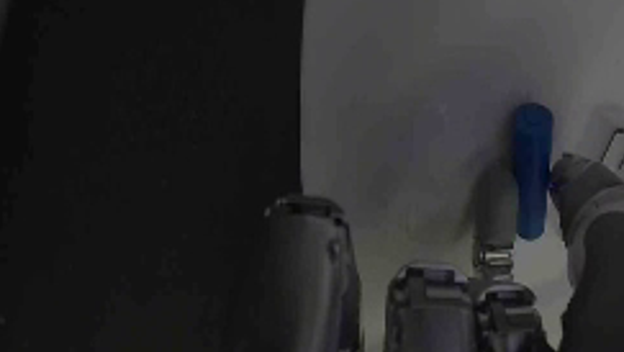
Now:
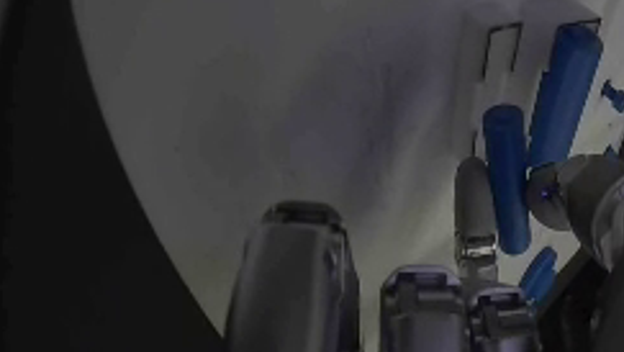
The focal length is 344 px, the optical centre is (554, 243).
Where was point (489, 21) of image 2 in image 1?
[616, 123]
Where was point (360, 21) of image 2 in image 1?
[527, 82]
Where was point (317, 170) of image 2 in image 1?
[452, 186]
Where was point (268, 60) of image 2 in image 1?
[453, 77]
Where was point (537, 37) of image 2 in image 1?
out of view
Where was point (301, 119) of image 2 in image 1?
[458, 138]
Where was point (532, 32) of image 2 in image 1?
out of view
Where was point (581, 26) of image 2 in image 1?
out of view
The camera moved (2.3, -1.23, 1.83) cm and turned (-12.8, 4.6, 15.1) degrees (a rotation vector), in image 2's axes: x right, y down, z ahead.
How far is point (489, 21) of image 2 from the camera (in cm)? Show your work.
Same point in image 1: (616, 123)
Lens distortion: too large to triangulate
Depth: about 12.4 cm
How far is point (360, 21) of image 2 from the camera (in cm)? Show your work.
Same point in image 1: (527, 82)
Lens distortion: too large to triangulate
Depth: about 8.2 cm
